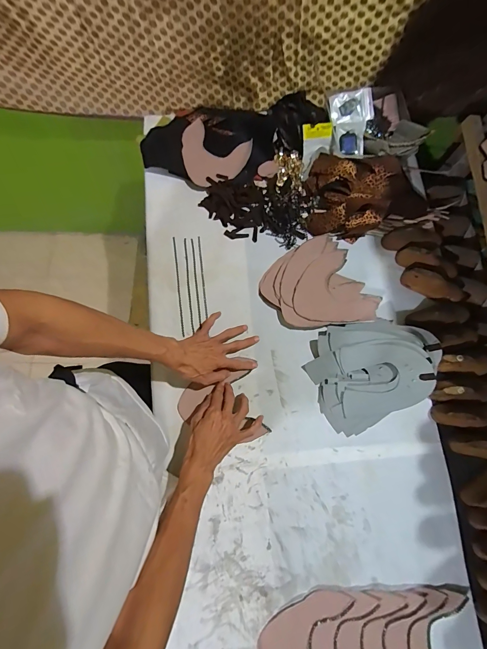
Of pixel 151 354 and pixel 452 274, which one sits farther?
pixel 452 274

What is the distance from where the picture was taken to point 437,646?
1.816ft

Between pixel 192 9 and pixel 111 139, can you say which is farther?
pixel 111 139

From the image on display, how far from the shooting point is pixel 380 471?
622mm

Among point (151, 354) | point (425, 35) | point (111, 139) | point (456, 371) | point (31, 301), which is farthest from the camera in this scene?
point (111, 139)

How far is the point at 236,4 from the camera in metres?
0.67

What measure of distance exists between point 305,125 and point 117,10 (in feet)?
1.57

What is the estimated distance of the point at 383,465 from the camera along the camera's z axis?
2.043ft

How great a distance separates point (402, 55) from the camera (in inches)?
30.69

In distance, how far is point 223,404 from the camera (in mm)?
573

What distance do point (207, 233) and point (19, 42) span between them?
647 mm

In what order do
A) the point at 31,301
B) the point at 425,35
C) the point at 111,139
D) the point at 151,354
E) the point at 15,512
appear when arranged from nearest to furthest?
the point at 15,512 → the point at 31,301 → the point at 151,354 → the point at 425,35 → the point at 111,139

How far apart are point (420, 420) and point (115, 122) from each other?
115.0 cm

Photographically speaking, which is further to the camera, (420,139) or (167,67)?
(167,67)

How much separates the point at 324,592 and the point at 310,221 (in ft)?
2.44

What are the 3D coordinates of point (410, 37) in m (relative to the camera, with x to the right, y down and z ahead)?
(0.395, -0.680, 0.740)

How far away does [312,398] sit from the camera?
651mm

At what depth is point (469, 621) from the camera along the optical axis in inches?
22.05

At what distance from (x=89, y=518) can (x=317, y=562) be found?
491mm

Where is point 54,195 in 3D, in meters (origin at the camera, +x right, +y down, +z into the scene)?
(-0.792, -0.540, 1.309)

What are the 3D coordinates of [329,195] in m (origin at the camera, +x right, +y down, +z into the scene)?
(0.194, -0.289, 0.702)

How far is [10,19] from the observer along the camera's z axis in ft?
2.30

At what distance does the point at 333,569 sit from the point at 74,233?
1.63 metres
